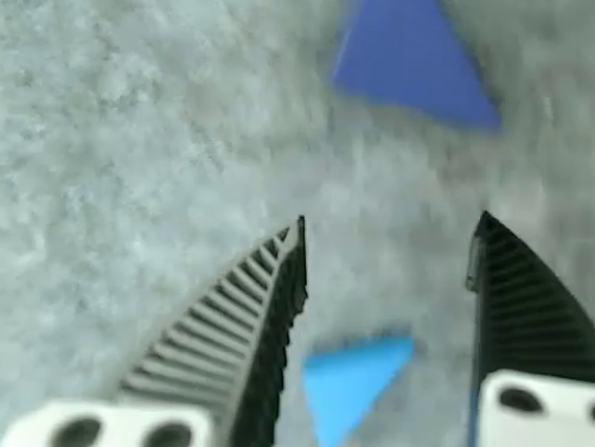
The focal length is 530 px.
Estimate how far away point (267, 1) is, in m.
0.138
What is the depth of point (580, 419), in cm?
7.1
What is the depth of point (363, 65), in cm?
13.5
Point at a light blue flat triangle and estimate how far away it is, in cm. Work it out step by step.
Location: (350, 376)
Opposite edges: (317, 353), (375, 400)
Span in pixels = sqrt((375 - 317)**2 + (400 - 353)**2) = 75 px
True span ~ 2.2 cm
Distance from the camera = focal length * true span / span in pixels = 530 * 2.2 / 75 = 15.5 cm
